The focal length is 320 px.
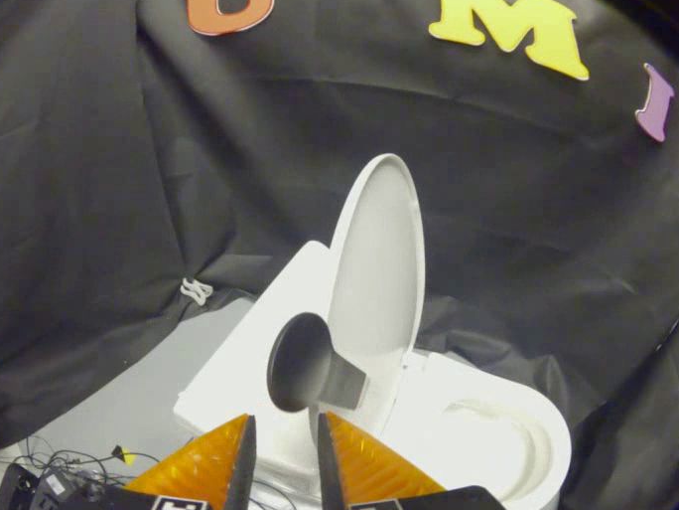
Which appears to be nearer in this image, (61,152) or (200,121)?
(61,152)

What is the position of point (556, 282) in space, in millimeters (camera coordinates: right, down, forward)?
(739, 76, 891)

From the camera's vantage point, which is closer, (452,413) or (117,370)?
(452,413)

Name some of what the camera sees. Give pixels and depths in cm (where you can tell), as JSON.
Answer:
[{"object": "black cloth wall", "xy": [51, 178], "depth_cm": 62.9}, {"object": "grey floor", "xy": [130, 407], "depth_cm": 72.5}, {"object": "white toilet", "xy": [448, 426]}, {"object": "tank", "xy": [259, 347], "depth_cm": 34.6}, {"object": "dark round knob-like handle", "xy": [304, 364]}, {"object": "toilet lid", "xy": [380, 257]}]

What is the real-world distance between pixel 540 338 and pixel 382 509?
1.248 meters

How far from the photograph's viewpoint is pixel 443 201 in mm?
904

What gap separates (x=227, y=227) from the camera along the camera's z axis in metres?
1.235

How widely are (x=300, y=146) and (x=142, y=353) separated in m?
0.965

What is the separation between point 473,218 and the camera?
35.37 inches

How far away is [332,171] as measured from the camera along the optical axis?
38.56 inches

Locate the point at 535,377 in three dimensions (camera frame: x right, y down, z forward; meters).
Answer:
(0.796, 0.506, 0.992)

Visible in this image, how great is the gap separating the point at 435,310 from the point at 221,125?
1074 mm

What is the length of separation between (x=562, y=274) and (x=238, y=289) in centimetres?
119.1

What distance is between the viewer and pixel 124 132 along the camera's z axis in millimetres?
807

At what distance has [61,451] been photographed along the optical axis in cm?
49.5

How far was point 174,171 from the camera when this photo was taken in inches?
40.60

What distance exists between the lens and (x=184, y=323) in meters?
1.064

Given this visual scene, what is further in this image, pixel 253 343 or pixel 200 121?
pixel 200 121
